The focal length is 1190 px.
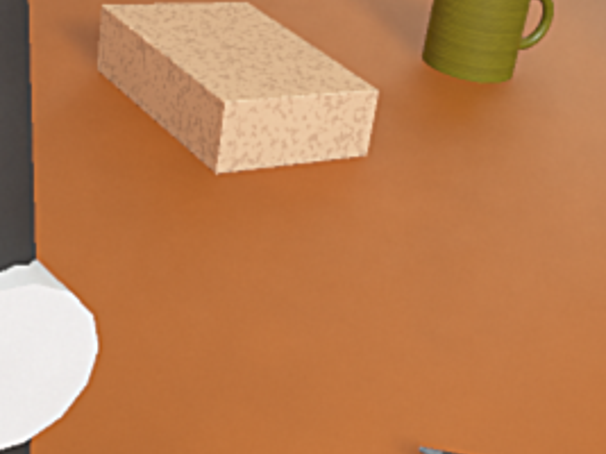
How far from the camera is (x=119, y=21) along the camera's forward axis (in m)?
0.797

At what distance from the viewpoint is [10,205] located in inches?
12.33

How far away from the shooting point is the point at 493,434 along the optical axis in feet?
1.718

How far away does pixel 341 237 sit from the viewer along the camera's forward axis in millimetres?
672

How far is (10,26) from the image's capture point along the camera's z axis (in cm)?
29.2

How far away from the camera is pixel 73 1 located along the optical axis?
957 millimetres

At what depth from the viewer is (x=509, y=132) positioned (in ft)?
2.814

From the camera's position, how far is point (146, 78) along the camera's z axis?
0.777m
